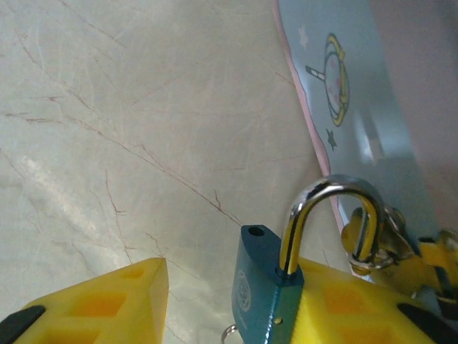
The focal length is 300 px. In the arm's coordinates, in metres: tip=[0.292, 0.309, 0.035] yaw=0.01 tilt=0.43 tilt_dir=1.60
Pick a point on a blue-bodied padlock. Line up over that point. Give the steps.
Blue-bodied padlock: pixel (266, 290)
Going straight down, the gripper lands at: (217, 249)
Gap right in the picture ≈ 0.012 m
Gap up in the picture ≈ 0.005 m (as if seen from straight overhead; perspective puts the point's pixel below the landing spot)
Picture right, in the arm's axes = (cos(yaw), sin(yaw)) = (cos(0.01), sin(0.01)) = (1.000, 0.010)
Picture up, in the arm's axes = (-sin(yaw), cos(yaw)) = (-0.010, 1.000)
Move = gap right × picture right + gap up × picture up = 0.012 × (1.000, 0.010) + 0.005 × (-0.010, 1.000) = (0.012, 0.005) m
Target = tip + move = (0.292, 0.309) + (0.012, 0.005) = (0.304, 0.314) m
Distance to move = √(0.012² + 0.005²) = 0.013 m
Already lined up (within 0.02 m)? 0.013 < 0.02, so yes
